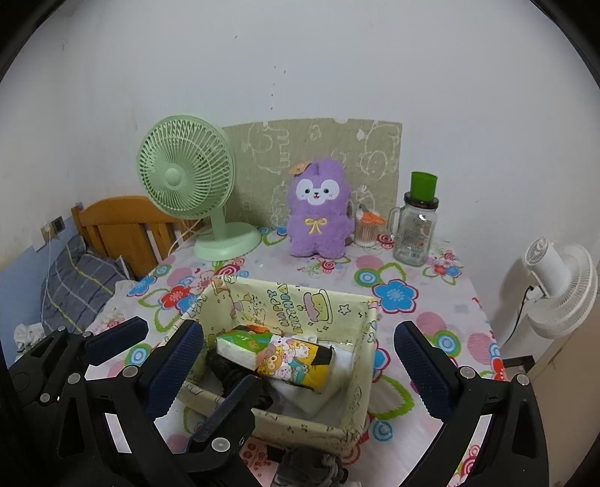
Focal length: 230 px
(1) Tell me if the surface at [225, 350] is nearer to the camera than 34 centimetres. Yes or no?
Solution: Yes
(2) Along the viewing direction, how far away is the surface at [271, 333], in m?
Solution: 0.269
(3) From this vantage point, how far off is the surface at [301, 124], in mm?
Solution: 472
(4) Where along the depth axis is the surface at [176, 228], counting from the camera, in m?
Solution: 0.709
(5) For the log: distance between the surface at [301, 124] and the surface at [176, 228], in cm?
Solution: 53.0
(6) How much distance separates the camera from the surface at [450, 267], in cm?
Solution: 42.2
